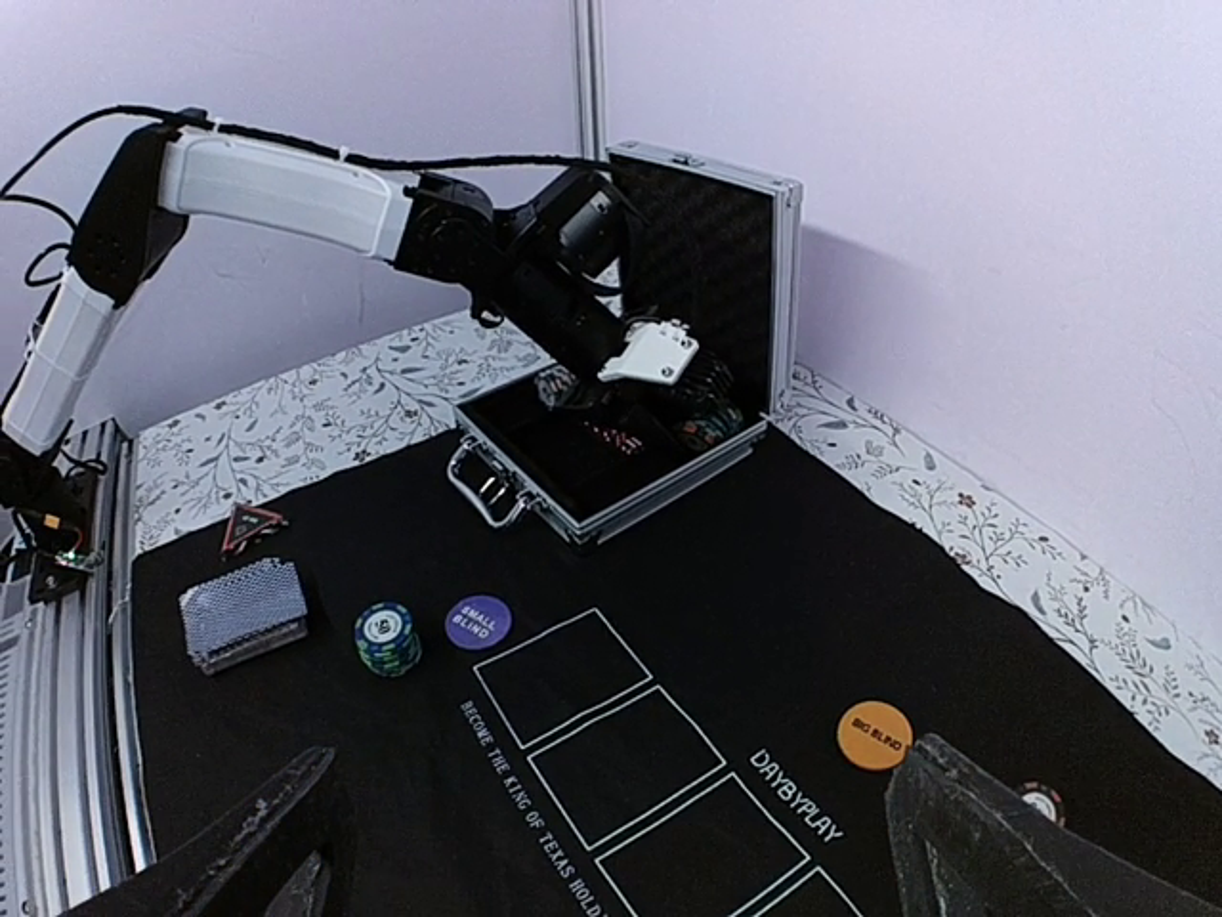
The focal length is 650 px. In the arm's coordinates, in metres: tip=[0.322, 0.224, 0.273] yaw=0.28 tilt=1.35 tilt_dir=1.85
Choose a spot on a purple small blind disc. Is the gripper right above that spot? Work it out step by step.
Purple small blind disc: pixel (482, 619)
Spot straight below the gripper: below the image
Offset right in the image: about -0.098 m
Offset up in the image: about 0.236 m
Image right, in the arm's axes = (cos(yaw), sin(yaw)) = (cos(0.28), sin(0.28)) = (0.961, 0.276)
Image up, in the arm's axes = (-sin(yaw), cos(yaw)) = (-0.276, 0.961)
Move = offset right * image right + offset up * image up = -0.098 * (0.961, 0.276) + 0.236 * (-0.276, 0.961) = (-0.159, 0.200) m
Goal = tip + move = (0.322, 0.224) + (-0.159, 0.200) = (0.163, 0.424) m
Distance to move = sqrt((-0.159)^2 + 0.200^2) = 0.256 m
Lined up (within 0.02 m)? 0.256 >= 0.02, so no
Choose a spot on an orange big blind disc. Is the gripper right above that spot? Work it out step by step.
Orange big blind disc: pixel (875, 734)
Spot straight below the gripper: below the image
Offset right in the image: about 0.153 m
Offset up in the image: about 0.132 m
Image right, in the arm's axes = (cos(yaw), sin(yaw)) = (cos(0.28), sin(0.28)) = (0.961, 0.276)
Image up, in the arm's axes = (-sin(yaw), cos(yaw)) = (-0.276, 0.961)
Move = offset right * image right + offset up * image up = 0.153 * (0.961, 0.276) + 0.132 * (-0.276, 0.961) = (0.111, 0.169) m
Goal = tip + move = (0.322, 0.224) + (0.111, 0.169) = (0.433, 0.393) m
Distance to move = sqrt(0.111^2 + 0.169^2) = 0.202 m
Lined up (within 0.02 m)? 0.202 >= 0.02, so no
